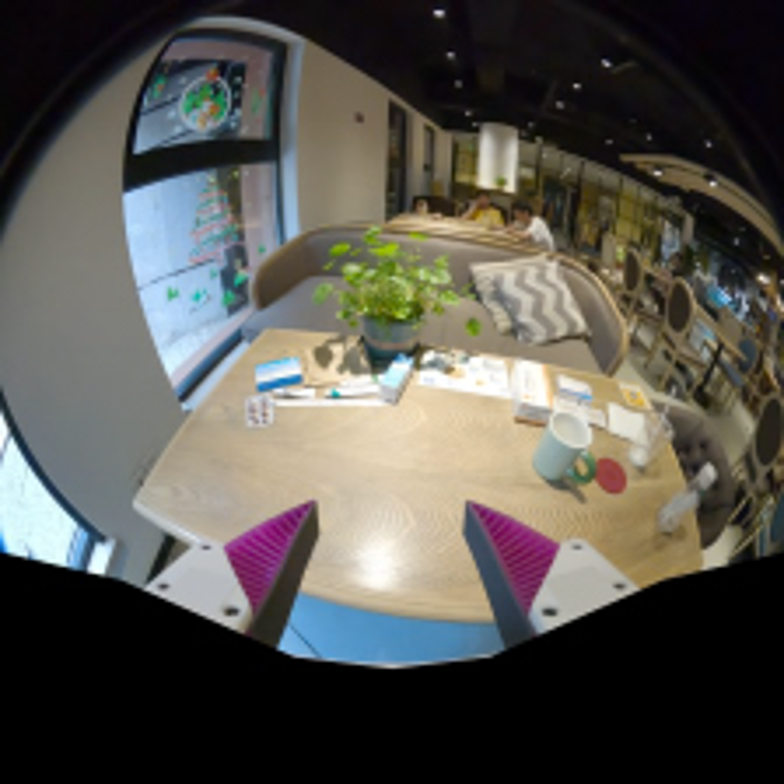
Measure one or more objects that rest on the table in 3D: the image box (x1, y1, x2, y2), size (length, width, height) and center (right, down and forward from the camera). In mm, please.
1. light blue mug: [532, 413, 595, 483], [120, 105, 97], [303, 108, 462] mm

